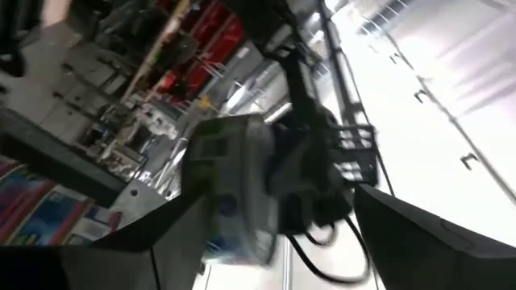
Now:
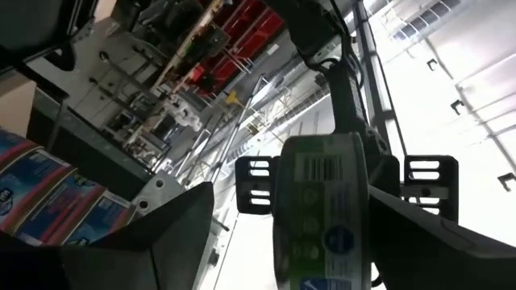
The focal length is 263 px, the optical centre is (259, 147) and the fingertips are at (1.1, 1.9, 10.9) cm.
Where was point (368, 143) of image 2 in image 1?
[316, 122]
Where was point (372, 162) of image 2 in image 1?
[296, 134]
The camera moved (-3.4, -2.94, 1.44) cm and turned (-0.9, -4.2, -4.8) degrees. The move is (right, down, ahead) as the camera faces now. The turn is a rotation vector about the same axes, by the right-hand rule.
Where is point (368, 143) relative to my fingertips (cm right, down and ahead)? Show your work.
Match in image 1: (316, 122)
Lens distortion: small
With the camera's turn undone = (316, 122) rotated by (0.9, 4.2, 4.8) degrees = (339, 123)
Disparity in x = 339 − 368 = -29 px
Pixels from centre = 339 − 259 = 80 px
Depth = (focal length × move right − pixels from centre × move ahead) ÷ disparity = (263 × (-3.4) − 80 × 1.44) ÷ (-29) = (-894.2 − 115.2) ÷ (-29) = -1009.4 ÷ (-29) = 34.8 cm
Right of the camera = (x − centre x) × depth ÷ focal length = (368 − 259) × 34.8 ÷ 263 = 14.4 cm
Down from the camera = (y − centre y) × depth ÷ focal length = (143 − 147) × 34.8 ÷ 263 = -0.5 cm
From the fingertips = (right, down, depth) − fingertips = (14.4, -0.5, 34.8) − (1.1, 1.9, 10.9) = (13.3, -2.4, 23.9) cm
Between the fingers? no
